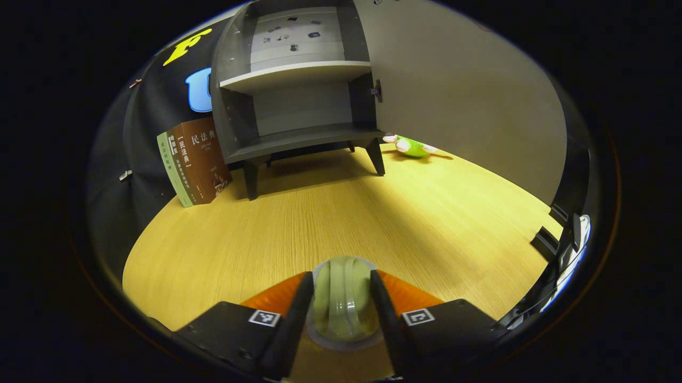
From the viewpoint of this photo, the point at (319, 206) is 0.336 meters away.
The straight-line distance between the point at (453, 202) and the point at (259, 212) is 0.408 meters.
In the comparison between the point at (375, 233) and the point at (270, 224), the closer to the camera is the point at (375, 233).
